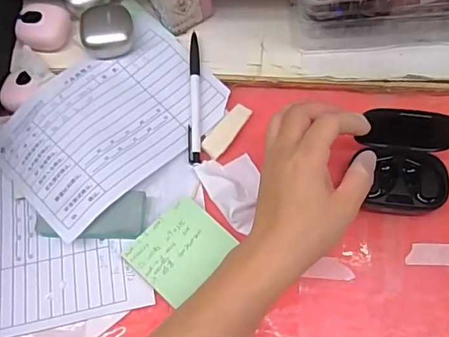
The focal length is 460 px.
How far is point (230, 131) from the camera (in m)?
0.441
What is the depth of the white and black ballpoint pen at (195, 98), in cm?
44.9
